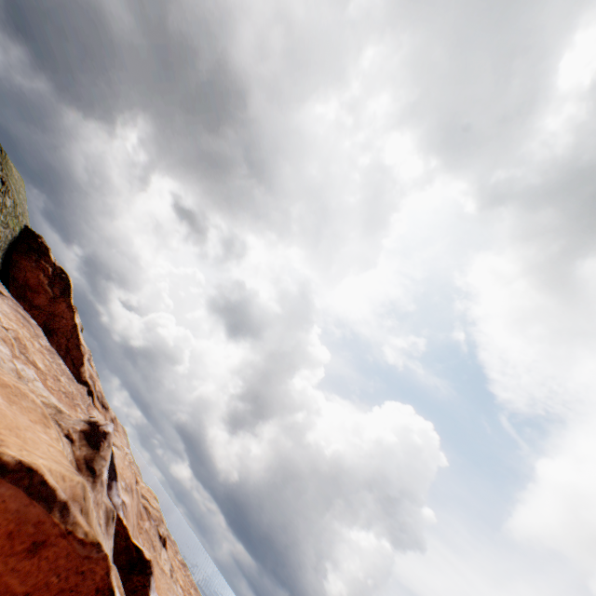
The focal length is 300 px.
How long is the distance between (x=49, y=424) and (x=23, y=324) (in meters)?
24.9

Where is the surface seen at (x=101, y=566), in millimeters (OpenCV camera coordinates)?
(-5881, 8022, 8898)

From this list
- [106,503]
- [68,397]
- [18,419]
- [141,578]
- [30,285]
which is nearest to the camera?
[18,419]

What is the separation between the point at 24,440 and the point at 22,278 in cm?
4610

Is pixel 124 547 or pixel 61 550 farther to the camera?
pixel 124 547

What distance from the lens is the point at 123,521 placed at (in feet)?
85.3

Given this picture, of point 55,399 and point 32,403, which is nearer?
point 32,403

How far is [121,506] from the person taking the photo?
27250mm

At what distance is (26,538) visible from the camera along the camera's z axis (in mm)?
7223

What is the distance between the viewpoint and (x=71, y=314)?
45.1 m

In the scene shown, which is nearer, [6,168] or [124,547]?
[124,547]

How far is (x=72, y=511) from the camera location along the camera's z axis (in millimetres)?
8391

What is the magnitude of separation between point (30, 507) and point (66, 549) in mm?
1927

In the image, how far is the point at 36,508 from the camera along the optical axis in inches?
289

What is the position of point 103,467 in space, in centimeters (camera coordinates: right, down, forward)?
(-1432, 1247, 2198)

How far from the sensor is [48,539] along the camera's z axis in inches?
301

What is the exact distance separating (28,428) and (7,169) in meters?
54.2

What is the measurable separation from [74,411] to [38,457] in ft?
80.1

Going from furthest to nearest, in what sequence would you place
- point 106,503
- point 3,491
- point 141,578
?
point 141,578 → point 106,503 → point 3,491

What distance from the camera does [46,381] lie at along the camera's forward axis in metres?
26.2

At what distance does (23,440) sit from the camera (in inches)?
348

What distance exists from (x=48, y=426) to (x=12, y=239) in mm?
45457

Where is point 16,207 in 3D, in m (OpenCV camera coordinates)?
(-40.41, -13.03, 42.75)
